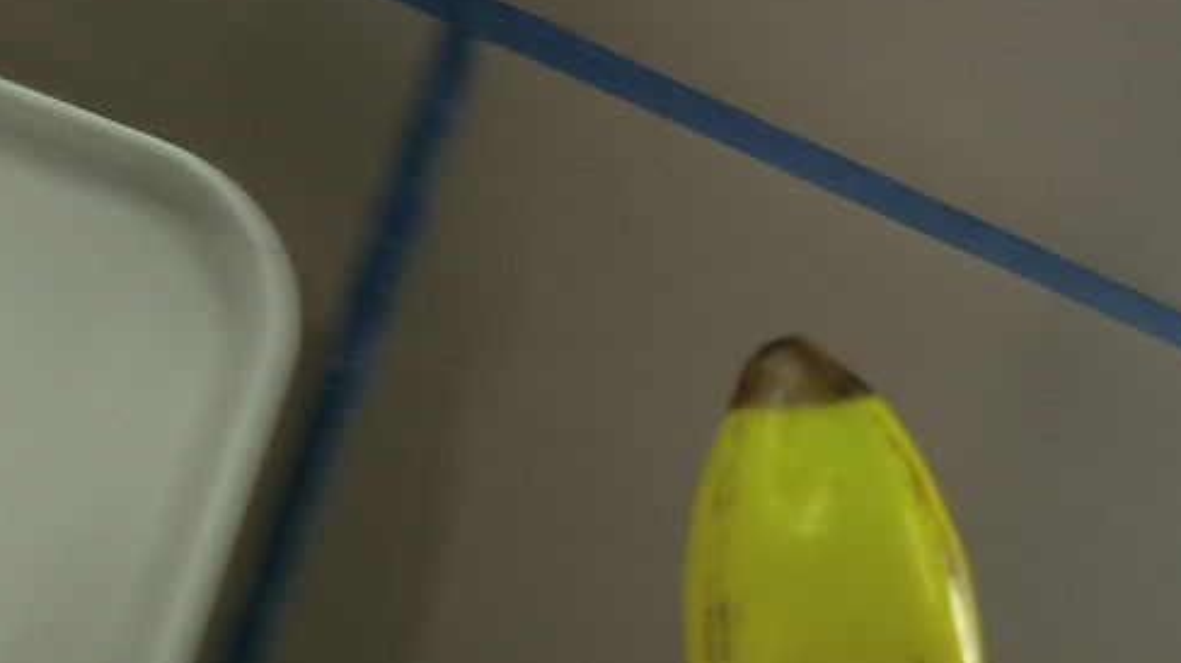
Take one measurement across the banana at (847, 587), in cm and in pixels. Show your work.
Physical size ≈ 3.2 cm
Edge pixels: (685, 595), (968, 582)
Size in the image = sqrt((968 - 685)^2 + (595 - 582)^2) = 283 px
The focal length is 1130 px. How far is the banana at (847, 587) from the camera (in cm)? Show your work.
Distance from the camera = focal length * physical size / size in the image = 1130 * 3.2 / 283 = 12.8 cm
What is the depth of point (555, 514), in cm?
25.5
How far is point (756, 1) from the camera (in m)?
0.283
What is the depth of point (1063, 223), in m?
0.308
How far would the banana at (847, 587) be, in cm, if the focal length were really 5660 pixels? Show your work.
Distance from the camera = focal length * physical size / size in the image = 5660 * 3.2 / 283 = 64.0 cm
